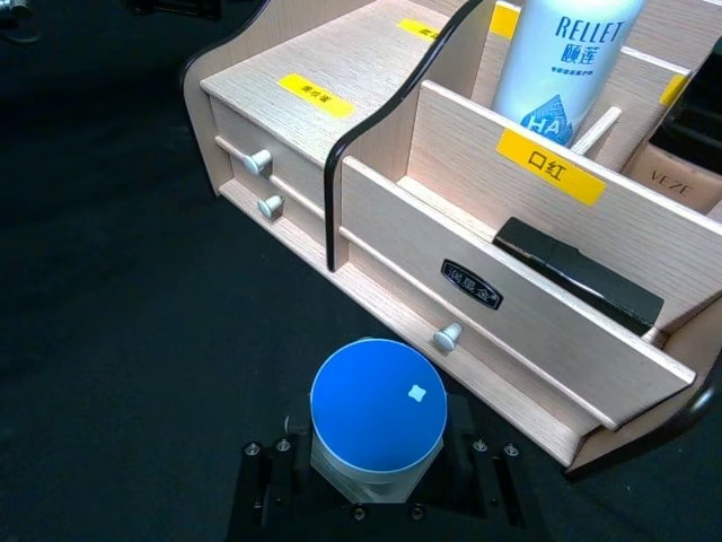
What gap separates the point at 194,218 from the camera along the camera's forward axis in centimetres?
29.9

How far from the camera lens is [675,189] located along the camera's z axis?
19.3cm

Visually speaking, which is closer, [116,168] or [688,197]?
[688,197]

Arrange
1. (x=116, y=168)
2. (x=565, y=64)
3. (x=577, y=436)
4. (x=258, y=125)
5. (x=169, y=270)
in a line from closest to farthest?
(x=565, y=64) → (x=577, y=436) → (x=258, y=125) → (x=169, y=270) → (x=116, y=168)

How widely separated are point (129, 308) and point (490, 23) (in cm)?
25.6

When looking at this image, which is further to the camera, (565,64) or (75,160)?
(75,160)

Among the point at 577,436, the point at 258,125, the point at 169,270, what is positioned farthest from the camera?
the point at 169,270

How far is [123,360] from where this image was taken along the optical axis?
0.779 ft

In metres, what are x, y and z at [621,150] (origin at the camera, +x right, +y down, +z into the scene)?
(0.137, -0.063, 0.230)

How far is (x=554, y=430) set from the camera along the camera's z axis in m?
0.215

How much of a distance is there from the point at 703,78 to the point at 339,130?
0.153 m

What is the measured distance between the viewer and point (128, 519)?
7.64 inches

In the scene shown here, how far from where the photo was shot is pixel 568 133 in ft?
0.674

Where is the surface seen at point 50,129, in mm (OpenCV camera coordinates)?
(-245, -113, 350)

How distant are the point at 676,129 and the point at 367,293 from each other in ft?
0.541

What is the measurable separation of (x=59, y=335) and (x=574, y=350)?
26.1 cm

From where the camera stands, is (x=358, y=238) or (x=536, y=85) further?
(x=358, y=238)

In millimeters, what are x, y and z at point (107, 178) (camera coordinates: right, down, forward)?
(-181, -67, 319)

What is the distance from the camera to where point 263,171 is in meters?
0.255

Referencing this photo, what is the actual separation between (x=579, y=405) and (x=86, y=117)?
1.329 feet

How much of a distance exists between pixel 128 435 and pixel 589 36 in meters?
0.266

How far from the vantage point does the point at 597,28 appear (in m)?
0.165

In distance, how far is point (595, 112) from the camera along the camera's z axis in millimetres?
226
